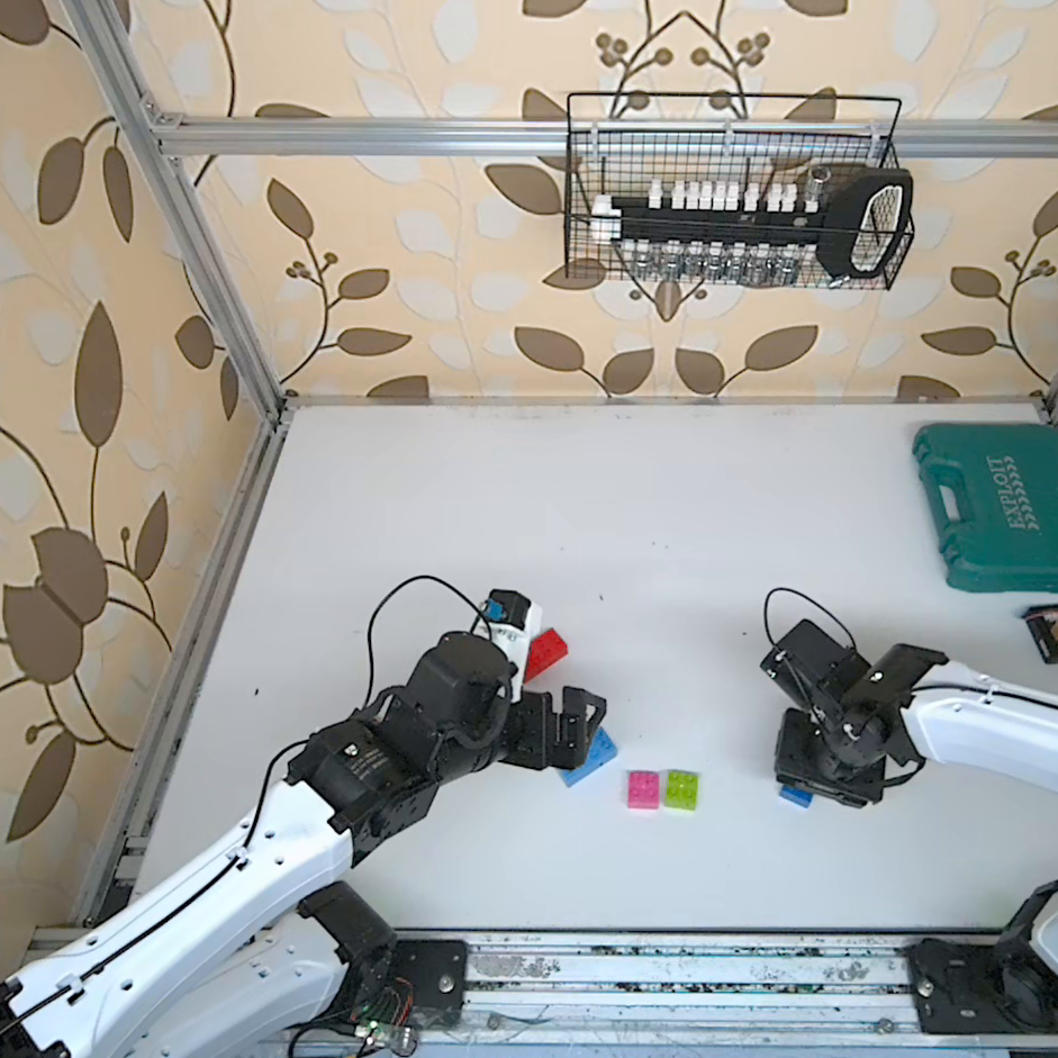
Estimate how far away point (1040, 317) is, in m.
1.139
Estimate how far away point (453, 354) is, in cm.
119.8
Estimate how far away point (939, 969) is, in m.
0.755
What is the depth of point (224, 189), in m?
1.005
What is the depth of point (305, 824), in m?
0.524
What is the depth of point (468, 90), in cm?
90.9
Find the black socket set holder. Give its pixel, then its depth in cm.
(849, 222), 84.8 cm
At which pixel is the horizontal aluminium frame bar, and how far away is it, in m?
(155, 139), 0.934 m
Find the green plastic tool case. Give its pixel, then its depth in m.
(1012, 504), 1.044 m
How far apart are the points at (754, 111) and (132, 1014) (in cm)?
94.2
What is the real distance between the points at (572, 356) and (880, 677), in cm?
70.2
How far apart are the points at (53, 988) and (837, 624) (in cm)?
65.8
